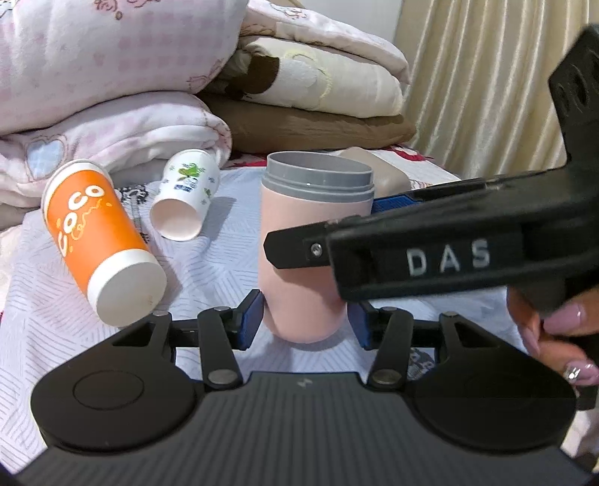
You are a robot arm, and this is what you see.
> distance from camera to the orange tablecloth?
I can't answer that: there isn't an orange tablecloth in the photo.
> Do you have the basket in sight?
No.
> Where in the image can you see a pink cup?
x=302, y=300
